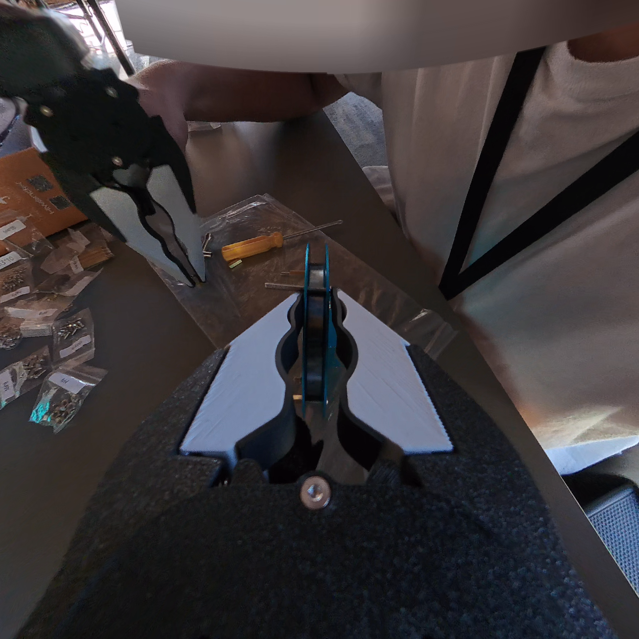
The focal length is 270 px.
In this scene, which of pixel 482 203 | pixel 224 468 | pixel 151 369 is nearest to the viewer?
pixel 224 468

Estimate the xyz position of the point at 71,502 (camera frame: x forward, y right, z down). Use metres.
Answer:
(0.203, -0.188, 0.138)

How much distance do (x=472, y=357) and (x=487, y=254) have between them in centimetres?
9.0

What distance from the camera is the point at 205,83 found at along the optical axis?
301 mm

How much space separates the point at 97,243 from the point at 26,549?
30.1 centimetres

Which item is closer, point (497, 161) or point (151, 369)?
point (497, 161)

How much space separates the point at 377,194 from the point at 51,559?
1.476ft

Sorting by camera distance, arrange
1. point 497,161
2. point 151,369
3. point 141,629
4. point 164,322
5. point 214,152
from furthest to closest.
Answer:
1. point 214,152
2. point 164,322
3. point 151,369
4. point 497,161
5. point 141,629

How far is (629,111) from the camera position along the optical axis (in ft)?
0.45

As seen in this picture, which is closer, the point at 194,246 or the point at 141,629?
the point at 141,629

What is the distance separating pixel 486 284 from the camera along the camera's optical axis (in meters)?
0.24

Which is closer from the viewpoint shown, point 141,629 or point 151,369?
point 141,629

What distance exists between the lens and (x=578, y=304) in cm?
18.4

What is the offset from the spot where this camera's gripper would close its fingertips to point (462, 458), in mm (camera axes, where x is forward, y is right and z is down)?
(-91, 33, 46)

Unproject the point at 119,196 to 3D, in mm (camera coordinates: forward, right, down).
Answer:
(215, -161, -99)

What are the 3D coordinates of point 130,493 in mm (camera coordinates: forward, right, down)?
(55, -39, 36)

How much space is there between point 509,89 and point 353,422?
23.1 centimetres

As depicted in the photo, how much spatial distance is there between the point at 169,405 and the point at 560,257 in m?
0.24

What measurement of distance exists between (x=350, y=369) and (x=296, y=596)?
0.07 meters

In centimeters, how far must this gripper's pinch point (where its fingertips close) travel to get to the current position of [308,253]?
2.5

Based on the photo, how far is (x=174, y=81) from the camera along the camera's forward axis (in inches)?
10.62

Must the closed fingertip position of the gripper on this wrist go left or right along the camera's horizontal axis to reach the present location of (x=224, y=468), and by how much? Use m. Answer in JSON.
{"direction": "left", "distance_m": 0.022}

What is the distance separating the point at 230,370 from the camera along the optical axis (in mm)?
85

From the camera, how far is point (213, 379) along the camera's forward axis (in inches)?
3.20

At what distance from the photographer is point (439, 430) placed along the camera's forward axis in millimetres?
68

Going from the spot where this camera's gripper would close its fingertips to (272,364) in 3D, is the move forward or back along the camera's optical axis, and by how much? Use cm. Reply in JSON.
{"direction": "back", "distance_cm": 6.6}

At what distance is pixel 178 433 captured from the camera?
66 mm
